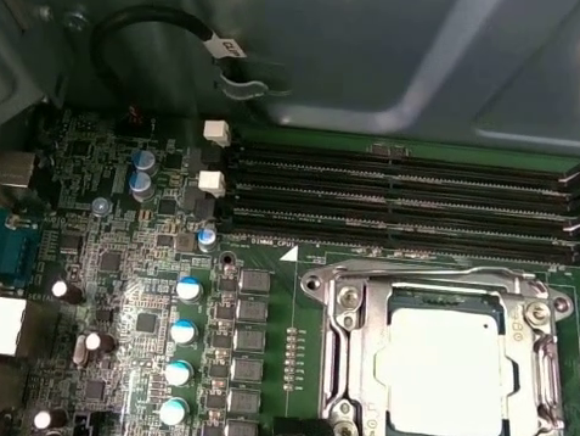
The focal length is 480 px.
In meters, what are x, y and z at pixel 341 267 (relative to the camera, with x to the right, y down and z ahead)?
(0.019, 0.018, 0.180)

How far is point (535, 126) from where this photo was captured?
0.622ft

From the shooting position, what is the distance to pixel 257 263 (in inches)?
7.03

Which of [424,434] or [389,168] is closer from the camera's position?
[424,434]

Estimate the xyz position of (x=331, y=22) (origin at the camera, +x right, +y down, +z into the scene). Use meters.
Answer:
(0.012, -0.059, 0.148)

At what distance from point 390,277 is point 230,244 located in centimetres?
6.0

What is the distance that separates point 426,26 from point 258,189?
8.0 cm

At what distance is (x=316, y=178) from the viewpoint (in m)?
0.189

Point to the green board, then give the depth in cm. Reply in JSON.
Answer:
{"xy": [120, 303], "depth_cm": 16.9}

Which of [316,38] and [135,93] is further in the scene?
[135,93]

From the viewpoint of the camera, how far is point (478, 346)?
0.169 m

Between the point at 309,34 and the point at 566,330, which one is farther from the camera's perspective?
the point at 566,330

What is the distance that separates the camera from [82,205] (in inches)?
7.04

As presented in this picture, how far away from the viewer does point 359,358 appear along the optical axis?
166 mm

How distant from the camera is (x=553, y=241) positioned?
0.624 feet

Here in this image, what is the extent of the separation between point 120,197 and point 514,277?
0.152 m

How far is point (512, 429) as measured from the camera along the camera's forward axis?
0.533ft
